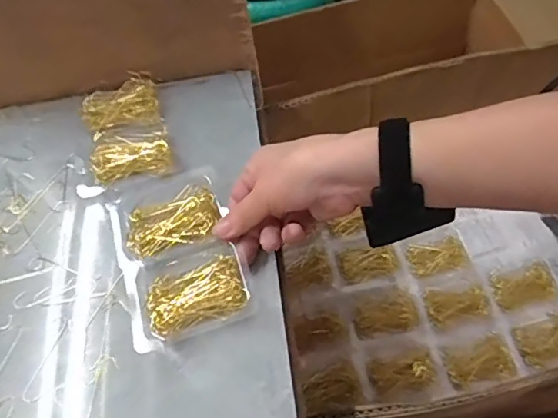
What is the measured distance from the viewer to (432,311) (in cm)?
59.5

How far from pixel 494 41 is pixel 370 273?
67.8 cm

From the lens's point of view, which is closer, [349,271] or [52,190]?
[52,190]

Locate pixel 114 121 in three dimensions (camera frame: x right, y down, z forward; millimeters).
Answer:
(-154, -83, 492)

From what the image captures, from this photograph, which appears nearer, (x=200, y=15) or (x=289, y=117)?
(x=200, y=15)

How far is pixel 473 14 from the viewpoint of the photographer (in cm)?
104.0

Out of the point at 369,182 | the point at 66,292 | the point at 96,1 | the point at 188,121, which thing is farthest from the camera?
the point at 188,121

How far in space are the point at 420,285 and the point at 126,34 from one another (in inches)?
16.71

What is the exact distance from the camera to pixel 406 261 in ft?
2.062

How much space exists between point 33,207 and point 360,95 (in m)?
0.368

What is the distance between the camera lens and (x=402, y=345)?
592mm

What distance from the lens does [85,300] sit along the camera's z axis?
1.327ft

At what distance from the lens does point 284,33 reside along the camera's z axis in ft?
3.466

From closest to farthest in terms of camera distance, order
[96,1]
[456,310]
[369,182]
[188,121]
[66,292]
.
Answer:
1. [369,182]
2. [66,292]
3. [96,1]
4. [188,121]
5. [456,310]

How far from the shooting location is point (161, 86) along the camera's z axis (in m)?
0.529

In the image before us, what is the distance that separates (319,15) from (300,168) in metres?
0.773

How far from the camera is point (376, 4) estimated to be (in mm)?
1003

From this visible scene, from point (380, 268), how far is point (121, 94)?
0.359m

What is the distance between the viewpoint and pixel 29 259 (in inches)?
17.14

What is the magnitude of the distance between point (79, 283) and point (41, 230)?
0.072 m

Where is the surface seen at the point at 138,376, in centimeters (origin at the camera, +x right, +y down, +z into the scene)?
(-10.0, 12.0, 37.3)

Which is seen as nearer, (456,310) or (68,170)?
(68,170)

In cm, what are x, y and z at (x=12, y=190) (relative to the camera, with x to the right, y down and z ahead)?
(-24.1, -1.6, 48.1)
